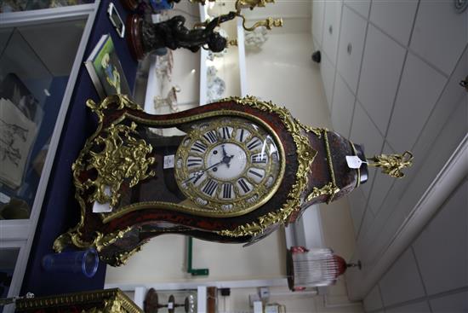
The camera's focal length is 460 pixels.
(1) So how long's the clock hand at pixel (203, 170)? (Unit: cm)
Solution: approx. 12.3 centimeters
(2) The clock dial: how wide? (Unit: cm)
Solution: approx. 23.8 centimeters
